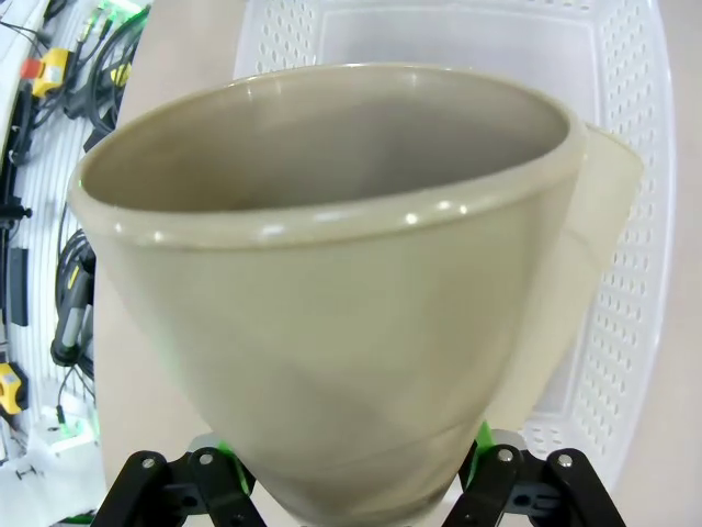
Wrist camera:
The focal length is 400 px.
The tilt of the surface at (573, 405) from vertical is 90°.
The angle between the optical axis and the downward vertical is 16°.
